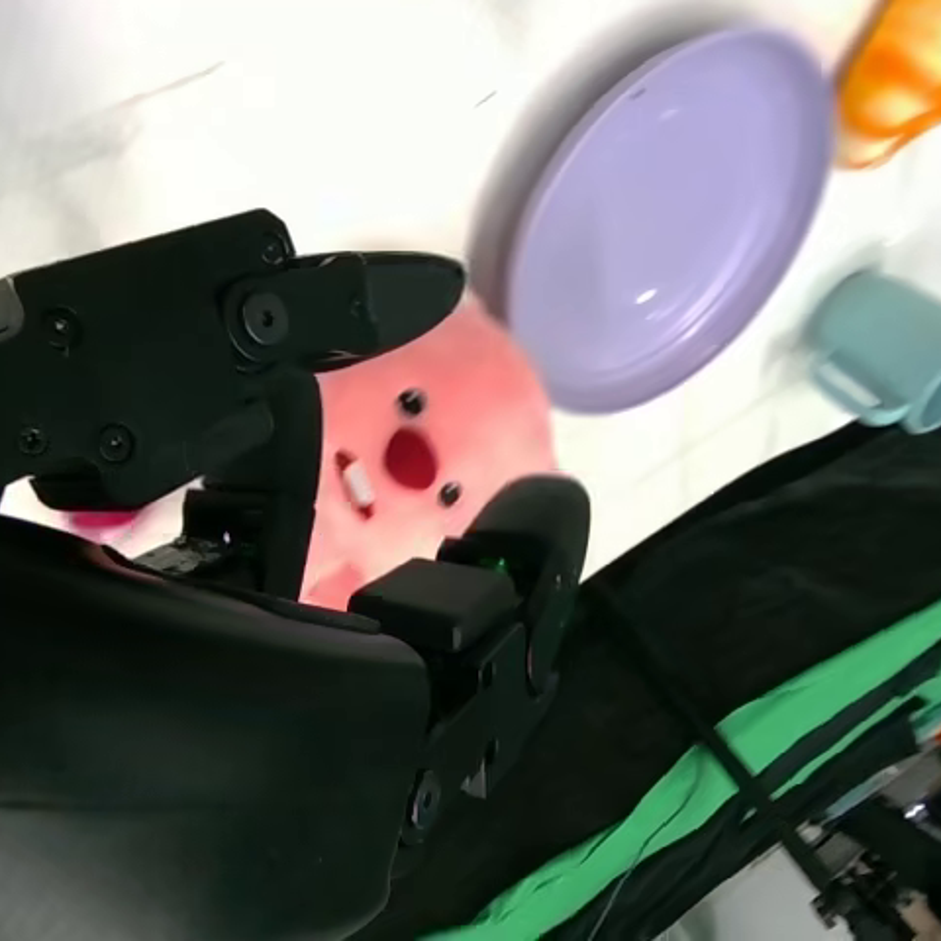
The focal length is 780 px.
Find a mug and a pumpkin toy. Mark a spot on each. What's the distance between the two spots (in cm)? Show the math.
Mug: at (906, 355), depth ≈ 47.5 cm
Pumpkin toy: at (924, 61), depth ≈ 36.2 cm
Gap in the image plane ≈ 13.5 cm
Depth gap = 47.5 - 36.2 = 11.3 cm
Total distance = sqrt(gap in the image plane^2 + depth gap^2) = sqrt(13.5^2 + 11.3^2) = 17.6 cm
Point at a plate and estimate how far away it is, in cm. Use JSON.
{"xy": [659, 216], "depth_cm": 38.7}
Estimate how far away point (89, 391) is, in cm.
7.5
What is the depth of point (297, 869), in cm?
7.2
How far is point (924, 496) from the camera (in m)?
0.932
